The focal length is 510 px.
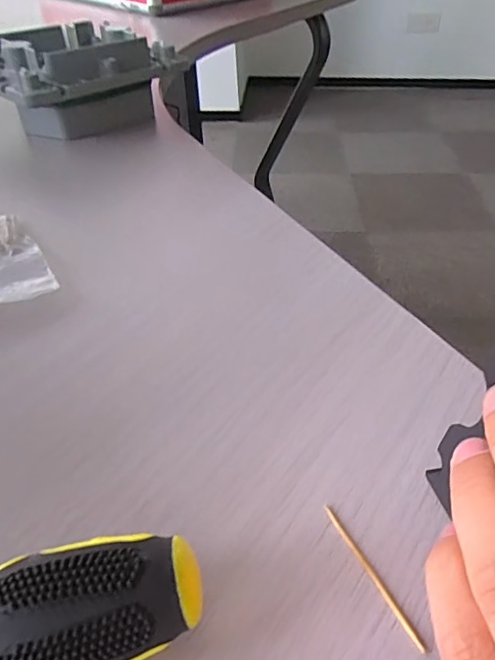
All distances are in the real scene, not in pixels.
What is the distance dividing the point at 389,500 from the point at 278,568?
46 millimetres

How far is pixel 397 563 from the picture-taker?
0.154 metres

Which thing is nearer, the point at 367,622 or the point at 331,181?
the point at 367,622

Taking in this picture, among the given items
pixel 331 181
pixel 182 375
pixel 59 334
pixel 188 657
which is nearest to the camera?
pixel 188 657

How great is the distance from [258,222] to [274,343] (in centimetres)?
12.1

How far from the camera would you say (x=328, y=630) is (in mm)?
140

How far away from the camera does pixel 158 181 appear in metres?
0.414

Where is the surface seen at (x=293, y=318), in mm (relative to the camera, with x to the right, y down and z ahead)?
(23, -5, 256)

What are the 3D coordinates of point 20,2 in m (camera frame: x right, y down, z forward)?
(-0.360, -0.520, 0.921)

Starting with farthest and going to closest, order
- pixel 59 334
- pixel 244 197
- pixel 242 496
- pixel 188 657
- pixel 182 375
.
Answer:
pixel 244 197 → pixel 59 334 → pixel 182 375 → pixel 242 496 → pixel 188 657

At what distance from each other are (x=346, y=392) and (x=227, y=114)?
8.155 feet

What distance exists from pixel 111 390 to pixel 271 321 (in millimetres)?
82

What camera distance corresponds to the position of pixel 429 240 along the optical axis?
5.591 feet

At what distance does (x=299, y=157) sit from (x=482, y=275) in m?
1.057

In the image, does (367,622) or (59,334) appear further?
(59,334)

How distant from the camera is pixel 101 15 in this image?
874mm

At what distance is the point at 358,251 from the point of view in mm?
1612

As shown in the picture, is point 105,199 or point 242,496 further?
point 105,199

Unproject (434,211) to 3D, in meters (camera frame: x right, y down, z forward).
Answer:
(0.672, -0.422, 1.840)

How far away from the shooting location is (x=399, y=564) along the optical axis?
0.504 ft

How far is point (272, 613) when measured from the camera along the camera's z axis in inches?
5.67

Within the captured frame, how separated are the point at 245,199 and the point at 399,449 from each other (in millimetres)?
224

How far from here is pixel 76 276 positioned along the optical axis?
288 millimetres
